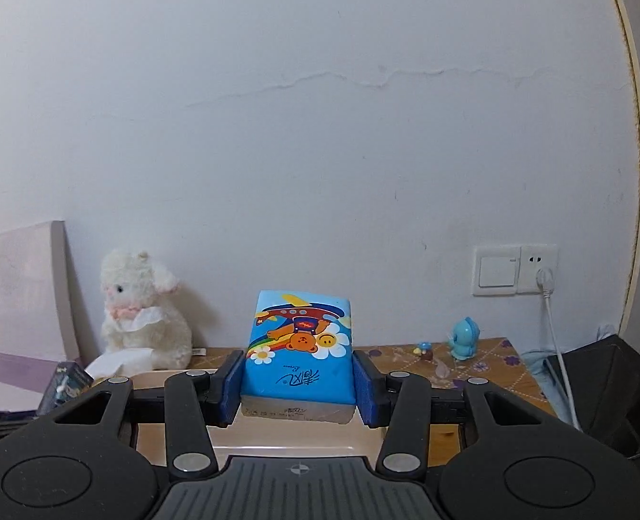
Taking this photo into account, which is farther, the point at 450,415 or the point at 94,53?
the point at 94,53

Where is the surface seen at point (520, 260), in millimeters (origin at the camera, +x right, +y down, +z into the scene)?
(359, -3, 563)

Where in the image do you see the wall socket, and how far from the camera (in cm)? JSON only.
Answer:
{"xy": [516, 269], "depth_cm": 56.8}

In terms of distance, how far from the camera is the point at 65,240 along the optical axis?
0.62 m

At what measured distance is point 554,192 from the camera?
52.7cm

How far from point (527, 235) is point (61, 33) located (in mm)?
1023

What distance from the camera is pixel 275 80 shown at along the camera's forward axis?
51.6cm

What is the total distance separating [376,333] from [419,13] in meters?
0.56

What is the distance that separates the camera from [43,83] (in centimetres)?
52.6

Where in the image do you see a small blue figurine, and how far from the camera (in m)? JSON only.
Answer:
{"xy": [466, 331], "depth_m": 0.541}

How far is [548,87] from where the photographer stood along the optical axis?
1.555ft

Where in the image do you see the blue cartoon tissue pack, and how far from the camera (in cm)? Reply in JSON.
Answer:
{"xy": [299, 348], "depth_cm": 13.0}

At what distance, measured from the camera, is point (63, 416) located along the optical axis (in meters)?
0.06

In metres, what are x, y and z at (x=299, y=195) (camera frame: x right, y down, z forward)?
(-0.032, -0.104, 0.569)

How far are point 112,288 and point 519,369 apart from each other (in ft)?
2.28

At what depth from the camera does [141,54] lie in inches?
20.02

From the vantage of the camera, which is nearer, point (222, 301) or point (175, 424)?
point (175, 424)

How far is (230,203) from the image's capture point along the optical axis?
0.58m

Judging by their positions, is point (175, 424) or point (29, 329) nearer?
point (175, 424)

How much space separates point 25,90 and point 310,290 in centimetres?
79.2
